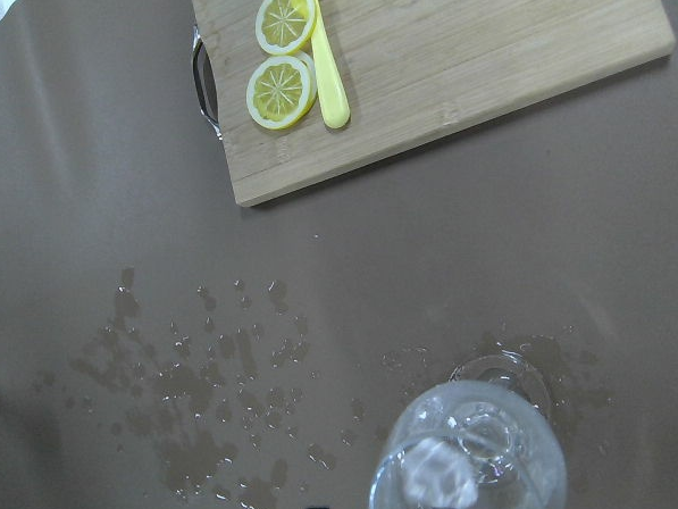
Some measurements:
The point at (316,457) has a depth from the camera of 41.7 cm.
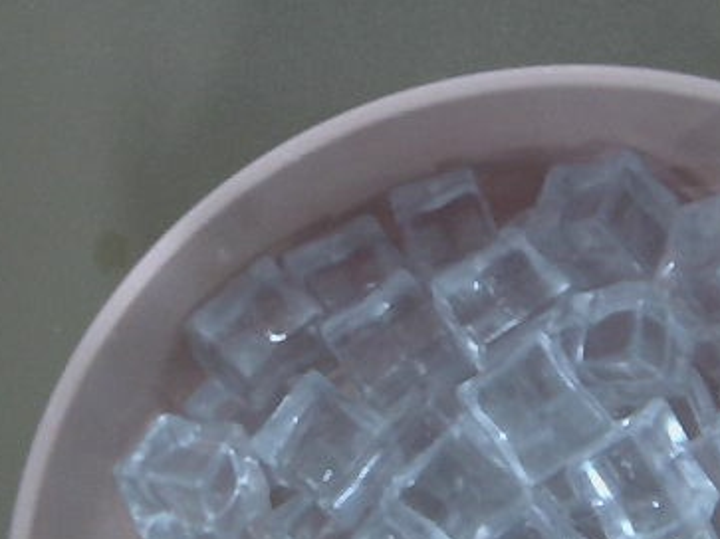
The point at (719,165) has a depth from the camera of 17.7 cm.
